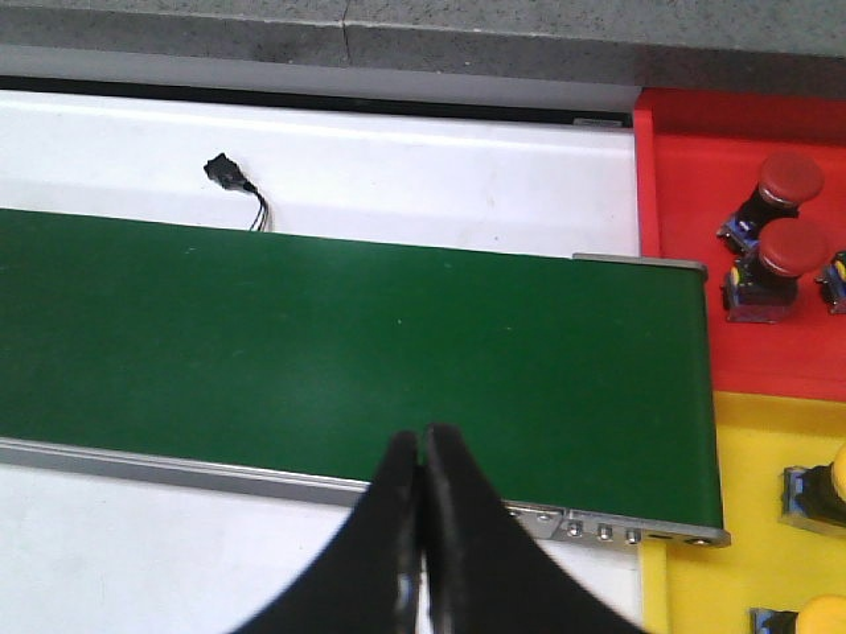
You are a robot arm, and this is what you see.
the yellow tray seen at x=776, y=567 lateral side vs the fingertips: right
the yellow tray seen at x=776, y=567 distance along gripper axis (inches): 7.2
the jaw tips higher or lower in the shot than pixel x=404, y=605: higher
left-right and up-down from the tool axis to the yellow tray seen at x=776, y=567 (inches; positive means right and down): 7.6, 7.5
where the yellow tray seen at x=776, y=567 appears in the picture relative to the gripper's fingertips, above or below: below
